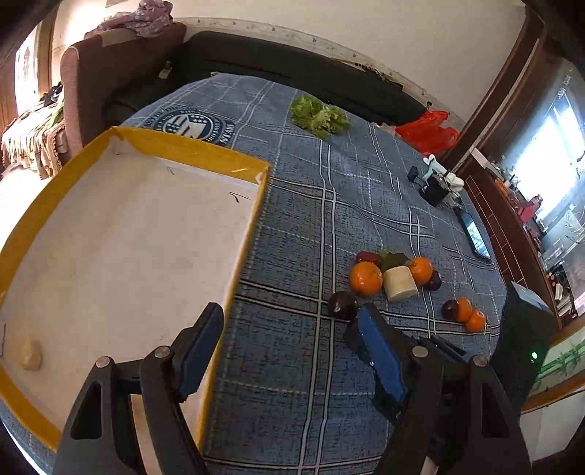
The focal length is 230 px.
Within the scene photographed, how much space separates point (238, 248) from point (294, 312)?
0.259 ft

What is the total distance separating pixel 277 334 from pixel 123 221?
0.185m

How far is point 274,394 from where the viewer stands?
147 millimetres

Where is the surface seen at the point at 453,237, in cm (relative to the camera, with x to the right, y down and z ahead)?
(33.4, -1.8, 37.5)

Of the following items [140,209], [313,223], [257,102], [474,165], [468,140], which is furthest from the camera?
[468,140]

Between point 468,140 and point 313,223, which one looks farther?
point 468,140

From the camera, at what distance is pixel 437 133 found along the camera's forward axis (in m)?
0.912

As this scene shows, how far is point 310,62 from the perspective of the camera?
106.3 centimetres

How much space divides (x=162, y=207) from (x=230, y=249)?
88mm

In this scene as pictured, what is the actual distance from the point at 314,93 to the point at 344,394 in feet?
4.876

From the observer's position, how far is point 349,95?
1.176 m

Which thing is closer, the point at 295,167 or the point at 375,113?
the point at 295,167

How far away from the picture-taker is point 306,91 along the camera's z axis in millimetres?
1165

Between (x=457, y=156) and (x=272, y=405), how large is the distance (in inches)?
73.57

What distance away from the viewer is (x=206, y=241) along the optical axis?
0.203 metres

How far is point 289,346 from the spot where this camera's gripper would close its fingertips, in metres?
0.065

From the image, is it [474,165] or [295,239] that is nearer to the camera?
[295,239]

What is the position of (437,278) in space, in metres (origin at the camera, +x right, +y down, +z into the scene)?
(0.198, 0.045, 0.257)

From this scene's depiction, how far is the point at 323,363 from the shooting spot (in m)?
0.173

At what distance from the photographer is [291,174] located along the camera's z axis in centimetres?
29.9

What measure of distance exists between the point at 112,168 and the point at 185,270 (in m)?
0.178

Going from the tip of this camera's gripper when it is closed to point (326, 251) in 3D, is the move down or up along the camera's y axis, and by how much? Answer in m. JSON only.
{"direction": "up", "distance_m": 0.028}

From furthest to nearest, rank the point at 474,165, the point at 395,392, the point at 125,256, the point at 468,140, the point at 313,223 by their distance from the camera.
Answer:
the point at 468,140 > the point at 474,165 > the point at 313,223 > the point at 125,256 > the point at 395,392

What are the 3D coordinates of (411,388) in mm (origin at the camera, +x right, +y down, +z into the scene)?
(40, 47, 56)

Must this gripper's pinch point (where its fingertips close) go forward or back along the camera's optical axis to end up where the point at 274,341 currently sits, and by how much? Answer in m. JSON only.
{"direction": "forward", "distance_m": 0.043}

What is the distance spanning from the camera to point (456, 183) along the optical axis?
0.401 metres

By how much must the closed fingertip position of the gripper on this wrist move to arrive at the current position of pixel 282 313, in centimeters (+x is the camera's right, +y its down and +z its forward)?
(-0.7, 2.4, 6.0)
